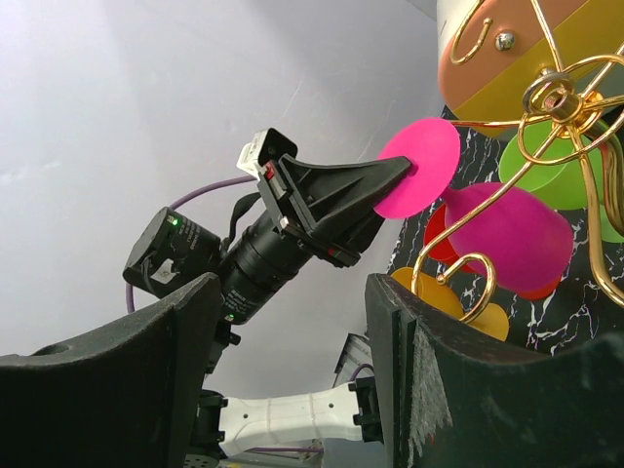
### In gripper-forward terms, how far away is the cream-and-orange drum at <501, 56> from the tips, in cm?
36.0

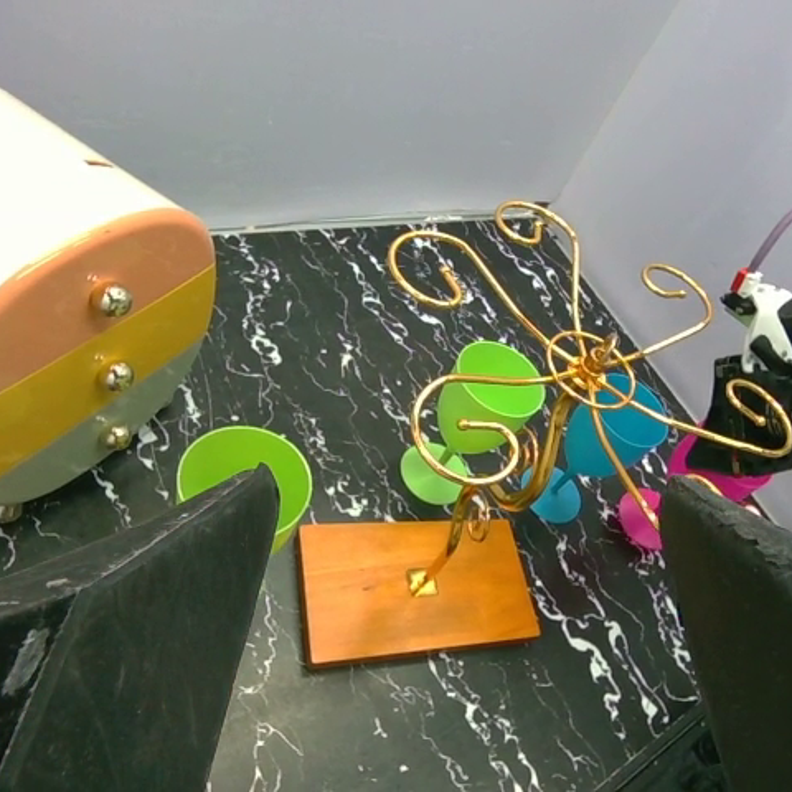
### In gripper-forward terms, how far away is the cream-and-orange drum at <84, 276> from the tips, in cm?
21.5

